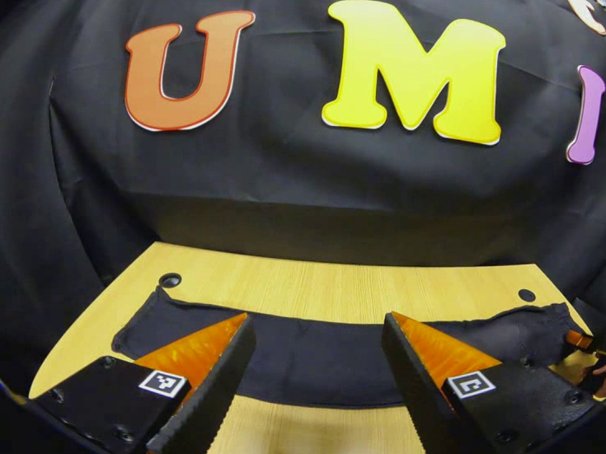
1. how far is it the light wooden table seen at <328, 283> to the spot at <213, 194>
[cm] Roughly is fine.
32
2. Out of the spot at <197, 35> and the spot at <499, 206>, which is closer in?
spot at <197, 35>
3. The spot at <356, 334> and the spot at <463, 360>: distance? [cm] Roughly is fine.
33
4. Let me know whether the spot at <463, 360> is farther from the camera than 13 cm.
No.
5. Note to self: check how much farther the spot at <376, 245> is from the camera than the spot at <198, 314>. [cm] Roughly is fine.
13
6. What's the depth to the light wooden table seen at <328, 283>? [cm] Roughly is fine.
54
7. What's the camera depth reading for the spot at <213, 194>? [cm] Roughly is fine.
51
8. Tell me how far it is between the spot at <198, 314> and the spot at <376, 245>. [cm] Roughly is fine.
39
